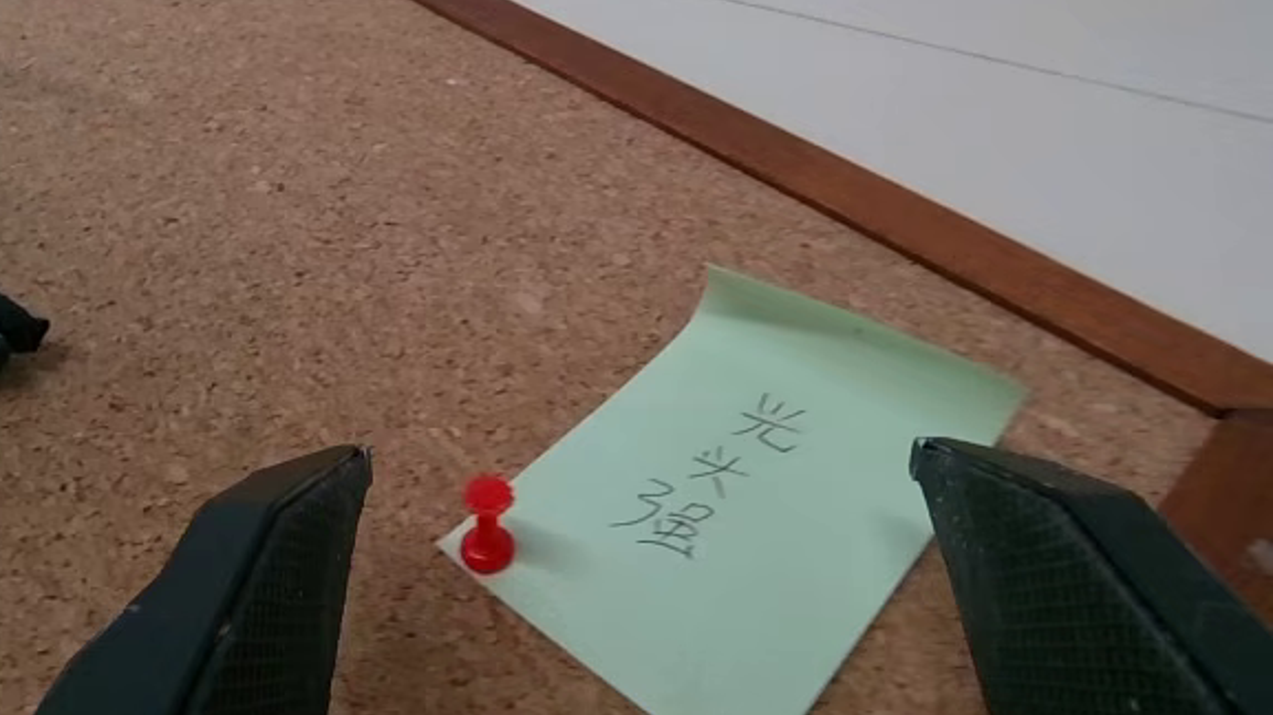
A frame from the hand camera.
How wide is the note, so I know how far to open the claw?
About 0.050 m.
